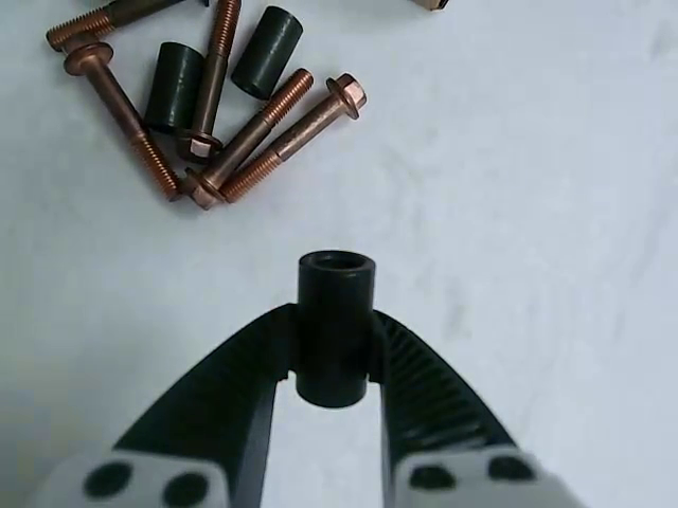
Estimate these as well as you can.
For the black sleeve at pixel x=334, y=306, the width is 2.2 cm.
The span of the black sleeve at pixel x=334, y=306 along its longest direction is 4.4 cm.
Comparing the bolts at pixel x=265, y=132 with the black sleeve at pixel x=334, y=306, the nearer to the camera is the black sleeve.
